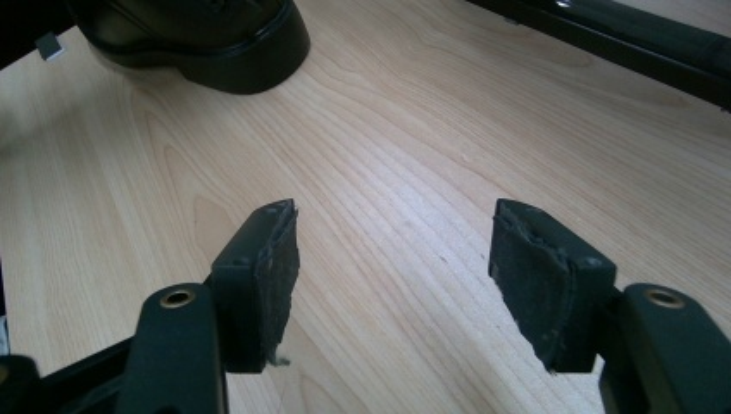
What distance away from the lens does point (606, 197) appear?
169 mm

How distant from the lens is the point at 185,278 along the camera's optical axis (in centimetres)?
20.0

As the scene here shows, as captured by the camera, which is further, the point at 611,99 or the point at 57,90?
the point at 57,90

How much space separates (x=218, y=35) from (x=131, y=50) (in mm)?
114

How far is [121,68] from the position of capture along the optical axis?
0.327 m

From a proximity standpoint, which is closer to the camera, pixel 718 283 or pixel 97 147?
pixel 718 283

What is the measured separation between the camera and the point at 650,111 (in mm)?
185

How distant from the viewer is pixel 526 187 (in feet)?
0.592

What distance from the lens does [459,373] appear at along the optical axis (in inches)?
5.80

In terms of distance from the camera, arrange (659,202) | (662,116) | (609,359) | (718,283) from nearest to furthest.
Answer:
(609,359), (718,283), (659,202), (662,116)

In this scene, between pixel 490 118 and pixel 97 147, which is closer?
pixel 490 118

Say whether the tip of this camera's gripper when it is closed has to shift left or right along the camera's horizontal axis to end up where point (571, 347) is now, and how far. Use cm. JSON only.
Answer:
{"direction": "right", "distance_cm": 3.1}

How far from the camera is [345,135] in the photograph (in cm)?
22.5

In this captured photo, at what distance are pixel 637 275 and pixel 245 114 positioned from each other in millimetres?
237

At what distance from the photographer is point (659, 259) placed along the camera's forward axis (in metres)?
0.151

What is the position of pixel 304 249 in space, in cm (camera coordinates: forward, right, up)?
(19.2, -3.1, -2.2)

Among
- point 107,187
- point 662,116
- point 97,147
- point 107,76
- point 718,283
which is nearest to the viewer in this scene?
point 718,283

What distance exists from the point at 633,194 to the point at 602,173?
0.016 meters

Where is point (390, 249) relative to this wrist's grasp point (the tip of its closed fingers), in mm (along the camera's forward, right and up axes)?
(68, 4, -14)

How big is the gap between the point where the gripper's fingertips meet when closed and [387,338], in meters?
0.069

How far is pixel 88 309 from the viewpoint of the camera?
20.5 centimetres

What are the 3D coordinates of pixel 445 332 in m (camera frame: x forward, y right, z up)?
(0.156, 0.034, -0.052)

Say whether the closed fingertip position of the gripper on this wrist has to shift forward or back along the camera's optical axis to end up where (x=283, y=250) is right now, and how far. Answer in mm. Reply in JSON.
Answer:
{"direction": "back", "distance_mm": 29}

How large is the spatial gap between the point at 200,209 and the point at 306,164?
2.69 inches

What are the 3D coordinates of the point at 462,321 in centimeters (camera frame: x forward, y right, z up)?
(15.7, 4.1, -4.8)

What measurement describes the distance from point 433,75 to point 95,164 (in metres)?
0.245

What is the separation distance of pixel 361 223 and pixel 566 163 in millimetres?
105
